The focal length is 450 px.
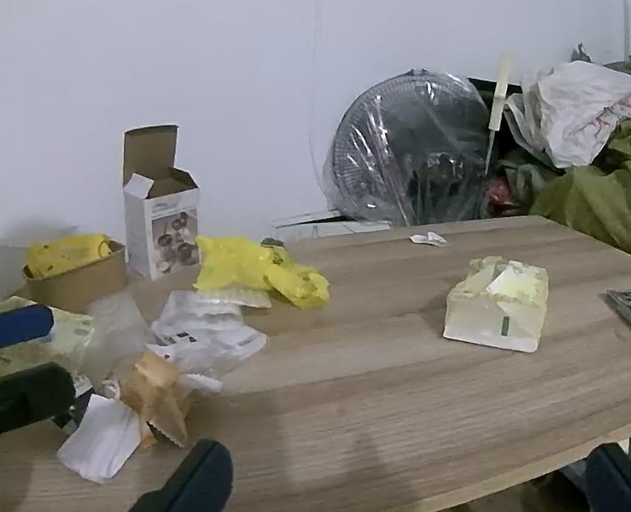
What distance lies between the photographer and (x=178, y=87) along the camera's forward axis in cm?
86.3

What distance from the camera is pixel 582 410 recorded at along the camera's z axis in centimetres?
28.1

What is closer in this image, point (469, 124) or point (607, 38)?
point (469, 124)

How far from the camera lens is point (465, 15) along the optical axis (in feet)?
3.52

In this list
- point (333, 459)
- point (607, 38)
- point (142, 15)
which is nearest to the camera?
point (333, 459)

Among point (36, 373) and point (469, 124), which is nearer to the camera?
point (36, 373)

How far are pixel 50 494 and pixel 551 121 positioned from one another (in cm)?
106.7

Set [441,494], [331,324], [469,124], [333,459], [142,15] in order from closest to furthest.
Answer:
[441,494]
[333,459]
[331,324]
[142,15]
[469,124]

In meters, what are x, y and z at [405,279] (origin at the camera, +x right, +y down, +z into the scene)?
(0.116, 0.030, 0.567)

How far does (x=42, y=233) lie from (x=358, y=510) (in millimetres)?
866

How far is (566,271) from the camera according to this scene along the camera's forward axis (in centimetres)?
54.4

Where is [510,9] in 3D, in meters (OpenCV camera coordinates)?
(0.543, -0.781, 1.124)

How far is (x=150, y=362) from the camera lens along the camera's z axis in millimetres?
312

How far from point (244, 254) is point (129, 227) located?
272mm

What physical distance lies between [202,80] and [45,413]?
87.0cm

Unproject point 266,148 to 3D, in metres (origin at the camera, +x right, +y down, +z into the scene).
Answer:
(-0.114, -0.241, 0.982)

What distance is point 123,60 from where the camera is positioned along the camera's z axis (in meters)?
0.80

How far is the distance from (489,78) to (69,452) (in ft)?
4.26

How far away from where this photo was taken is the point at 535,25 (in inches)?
46.36

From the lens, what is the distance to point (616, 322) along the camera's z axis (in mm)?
396

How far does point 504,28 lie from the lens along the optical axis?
113.4 centimetres

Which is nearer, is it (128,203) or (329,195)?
(128,203)

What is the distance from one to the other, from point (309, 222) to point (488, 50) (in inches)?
28.54
